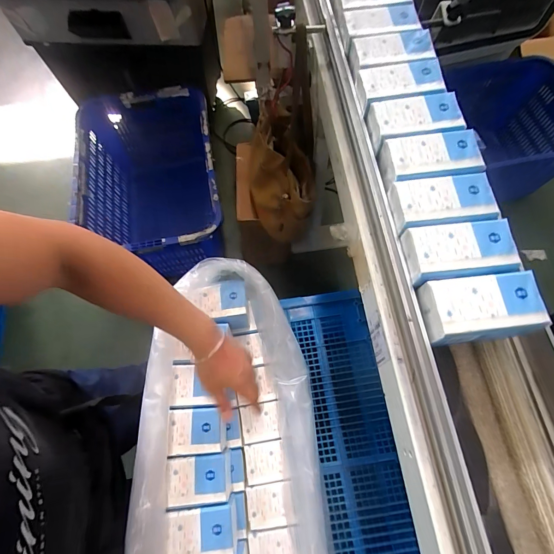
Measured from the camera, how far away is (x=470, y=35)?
124.7 cm

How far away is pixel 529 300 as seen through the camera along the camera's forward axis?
1.215 ft

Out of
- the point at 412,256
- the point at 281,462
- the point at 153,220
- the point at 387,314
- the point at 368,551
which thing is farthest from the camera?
the point at 153,220

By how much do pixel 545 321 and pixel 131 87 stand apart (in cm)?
155.0

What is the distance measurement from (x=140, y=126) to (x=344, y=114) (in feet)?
3.670

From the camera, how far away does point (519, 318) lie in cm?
36.2

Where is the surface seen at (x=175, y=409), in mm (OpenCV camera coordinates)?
(-160, 207, 520)

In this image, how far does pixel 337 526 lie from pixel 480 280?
0.605 m

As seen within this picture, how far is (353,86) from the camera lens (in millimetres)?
544

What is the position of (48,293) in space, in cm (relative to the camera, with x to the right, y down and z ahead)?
(-94.7, 7.0, 136.9)

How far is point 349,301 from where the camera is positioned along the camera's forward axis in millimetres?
844

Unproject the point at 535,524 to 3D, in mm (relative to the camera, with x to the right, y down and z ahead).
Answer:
(290, 277, 371)

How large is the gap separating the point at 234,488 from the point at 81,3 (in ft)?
4.636

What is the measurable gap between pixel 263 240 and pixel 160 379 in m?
0.840

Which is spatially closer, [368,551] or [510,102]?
[368,551]

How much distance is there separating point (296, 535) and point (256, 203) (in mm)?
818

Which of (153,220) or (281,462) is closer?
(281,462)

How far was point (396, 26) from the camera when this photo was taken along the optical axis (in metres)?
0.537

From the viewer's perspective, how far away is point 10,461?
21.7cm

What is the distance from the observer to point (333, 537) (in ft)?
2.221

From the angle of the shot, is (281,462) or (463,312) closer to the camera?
(463,312)

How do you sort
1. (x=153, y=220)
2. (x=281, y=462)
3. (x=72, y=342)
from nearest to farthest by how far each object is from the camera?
1. (x=281, y=462)
2. (x=72, y=342)
3. (x=153, y=220)

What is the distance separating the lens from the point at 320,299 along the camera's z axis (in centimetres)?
84.7
